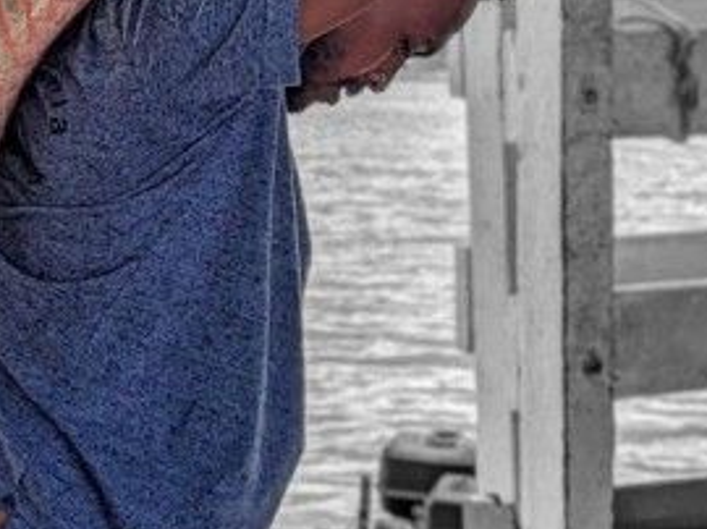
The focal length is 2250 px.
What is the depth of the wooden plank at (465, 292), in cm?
368.5
